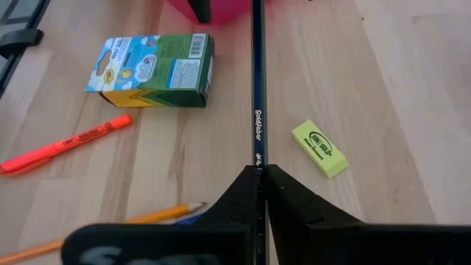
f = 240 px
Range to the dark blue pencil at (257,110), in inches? 4.4 in.
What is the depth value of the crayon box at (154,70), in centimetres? Maybe 22.6 cm.
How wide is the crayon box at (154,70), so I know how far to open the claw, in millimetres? 75 mm wide.
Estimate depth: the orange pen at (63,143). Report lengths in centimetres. Depth: 22.7 cm.
